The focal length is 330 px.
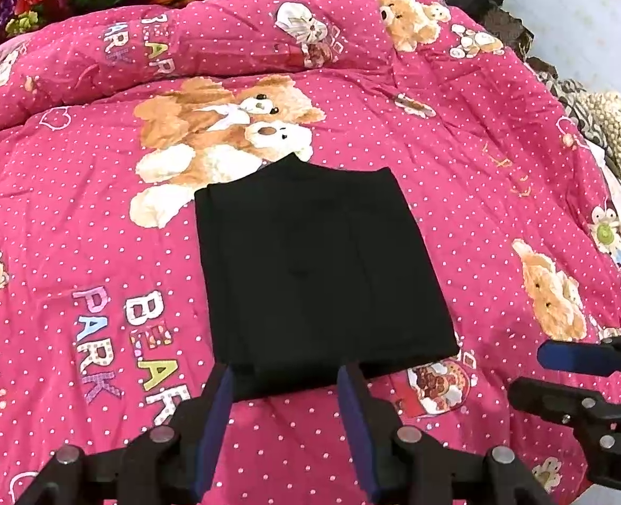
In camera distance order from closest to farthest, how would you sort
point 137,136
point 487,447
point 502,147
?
point 487,447 → point 137,136 → point 502,147

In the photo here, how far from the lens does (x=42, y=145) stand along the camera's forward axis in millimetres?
318

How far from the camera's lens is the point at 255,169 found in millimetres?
344

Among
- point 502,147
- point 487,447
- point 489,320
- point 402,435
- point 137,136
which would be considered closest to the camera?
point 402,435

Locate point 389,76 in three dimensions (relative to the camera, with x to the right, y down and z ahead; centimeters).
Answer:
(13.7, -29.8, 48.2)

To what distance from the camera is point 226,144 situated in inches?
14.06

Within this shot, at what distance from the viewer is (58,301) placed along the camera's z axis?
23.4 cm

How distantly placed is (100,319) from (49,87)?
36.3 cm

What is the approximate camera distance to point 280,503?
187 millimetres

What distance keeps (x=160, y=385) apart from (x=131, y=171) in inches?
9.40

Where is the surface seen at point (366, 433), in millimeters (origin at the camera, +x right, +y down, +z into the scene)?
(16, 49, 78)

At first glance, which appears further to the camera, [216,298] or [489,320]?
[489,320]

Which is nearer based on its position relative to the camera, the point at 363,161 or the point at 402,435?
the point at 402,435

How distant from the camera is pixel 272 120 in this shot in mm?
389

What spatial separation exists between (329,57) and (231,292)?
0.413 m

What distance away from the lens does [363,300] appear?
26.8cm

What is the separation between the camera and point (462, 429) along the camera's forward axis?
0.233 metres

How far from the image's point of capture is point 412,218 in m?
0.320

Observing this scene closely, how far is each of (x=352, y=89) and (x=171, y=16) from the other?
0.290 m

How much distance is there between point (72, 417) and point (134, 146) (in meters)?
0.304

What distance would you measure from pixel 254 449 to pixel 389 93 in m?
0.493

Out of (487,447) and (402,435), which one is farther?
(487,447)

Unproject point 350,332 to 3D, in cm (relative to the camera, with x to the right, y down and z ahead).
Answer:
(3.3, 6.3, 25.2)
